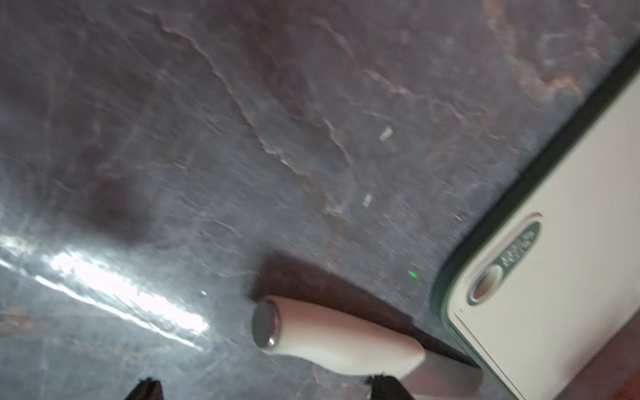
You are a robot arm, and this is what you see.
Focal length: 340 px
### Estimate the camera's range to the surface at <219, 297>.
14 cm.

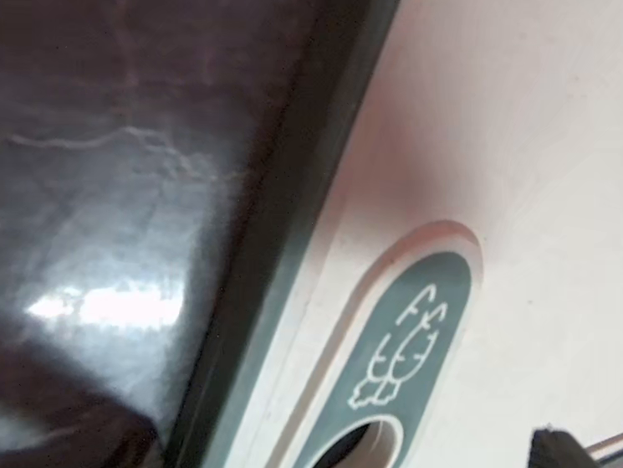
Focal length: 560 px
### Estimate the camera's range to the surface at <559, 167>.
11 cm.

